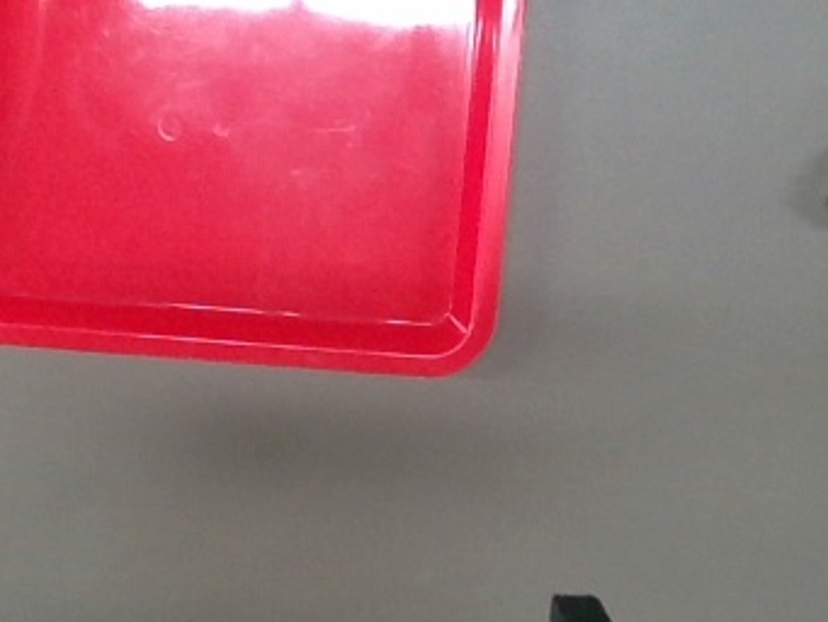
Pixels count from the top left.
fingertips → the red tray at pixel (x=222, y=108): 0.42 m
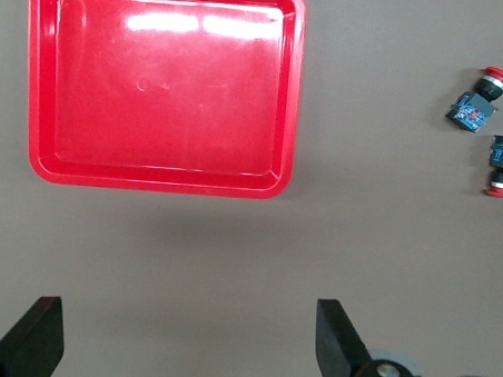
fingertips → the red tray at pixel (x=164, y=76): 0.42 m
